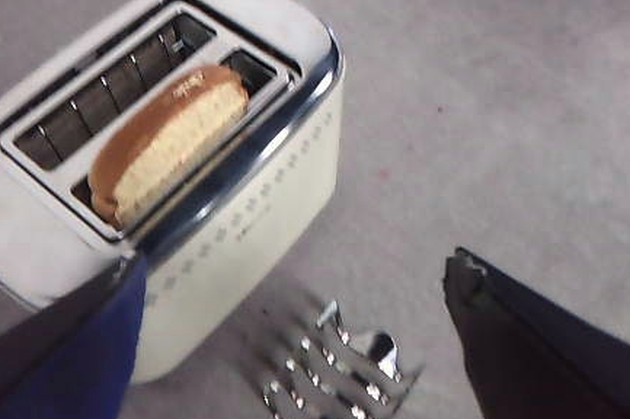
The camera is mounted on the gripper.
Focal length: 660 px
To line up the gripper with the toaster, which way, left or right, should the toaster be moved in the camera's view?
right

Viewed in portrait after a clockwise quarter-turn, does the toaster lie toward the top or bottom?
top

